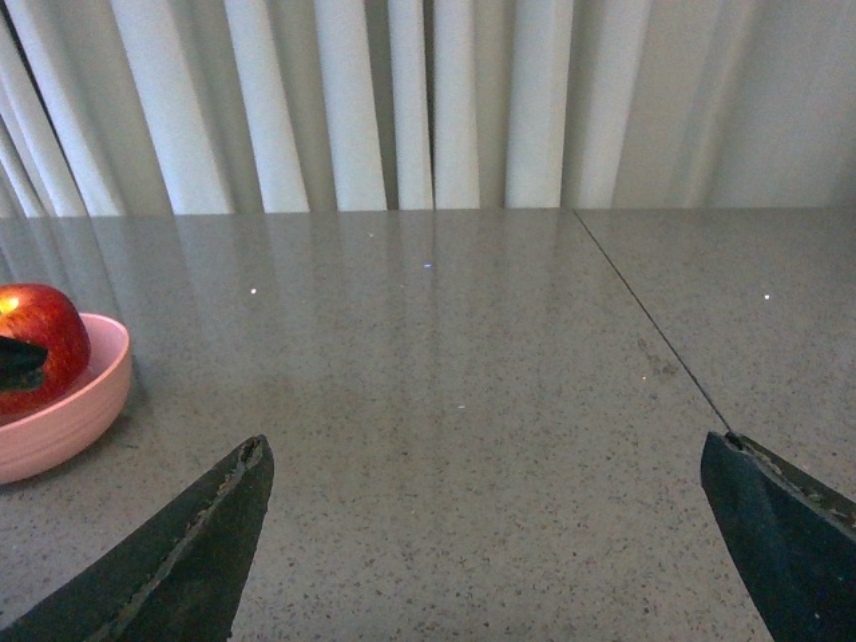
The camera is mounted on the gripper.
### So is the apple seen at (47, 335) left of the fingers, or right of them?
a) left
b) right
a)

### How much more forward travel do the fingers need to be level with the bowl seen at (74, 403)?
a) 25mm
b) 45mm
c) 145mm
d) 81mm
c)

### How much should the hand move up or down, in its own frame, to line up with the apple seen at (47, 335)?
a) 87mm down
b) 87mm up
a)

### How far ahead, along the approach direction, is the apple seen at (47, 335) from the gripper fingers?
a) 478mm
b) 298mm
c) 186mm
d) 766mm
c)

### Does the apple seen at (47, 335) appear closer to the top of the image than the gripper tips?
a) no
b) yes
b)

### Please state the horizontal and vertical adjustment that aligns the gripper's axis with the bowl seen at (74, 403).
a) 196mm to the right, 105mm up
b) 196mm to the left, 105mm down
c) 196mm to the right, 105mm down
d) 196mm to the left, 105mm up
b)

